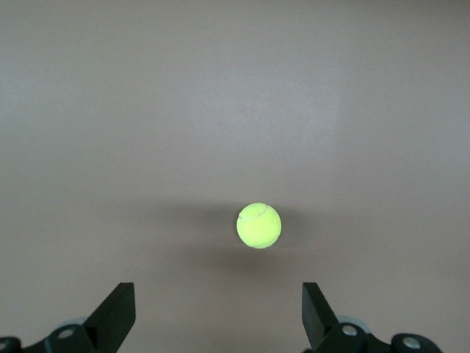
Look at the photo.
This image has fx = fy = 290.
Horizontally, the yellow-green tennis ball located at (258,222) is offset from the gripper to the right.
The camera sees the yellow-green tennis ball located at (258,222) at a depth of 403 mm.
